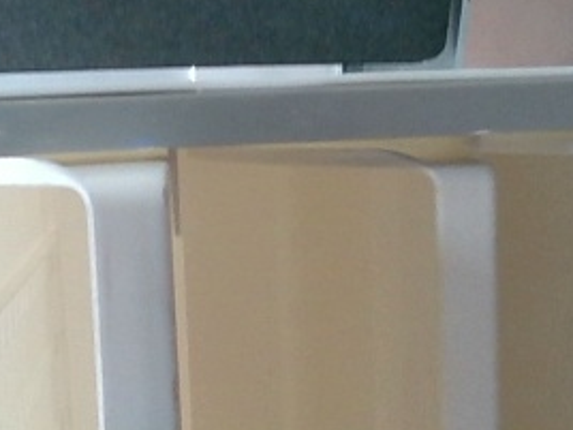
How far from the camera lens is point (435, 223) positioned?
17.5cm

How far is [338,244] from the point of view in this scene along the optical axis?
0.20 metres

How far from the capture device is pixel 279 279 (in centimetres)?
20.7

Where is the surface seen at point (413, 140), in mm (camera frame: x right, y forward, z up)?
(26, 175, 16)

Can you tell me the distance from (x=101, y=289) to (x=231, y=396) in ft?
0.28

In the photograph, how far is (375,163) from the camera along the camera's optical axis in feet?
0.59

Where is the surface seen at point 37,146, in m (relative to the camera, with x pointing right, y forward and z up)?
(-0.047, 0.152, 0.013)

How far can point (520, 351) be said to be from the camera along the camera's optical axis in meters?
0.22

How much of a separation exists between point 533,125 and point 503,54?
1.329 ft

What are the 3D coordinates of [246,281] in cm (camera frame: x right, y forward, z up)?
(-1.0, 20.7, -1.6)

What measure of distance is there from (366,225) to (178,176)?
0.153ft

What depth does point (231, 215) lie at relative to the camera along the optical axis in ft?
0.67

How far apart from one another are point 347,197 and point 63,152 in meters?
0.07

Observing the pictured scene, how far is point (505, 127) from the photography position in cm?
16.7

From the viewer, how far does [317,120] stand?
0.526 ft

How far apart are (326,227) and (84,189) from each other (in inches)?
3.14

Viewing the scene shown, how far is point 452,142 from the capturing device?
0.574 feet
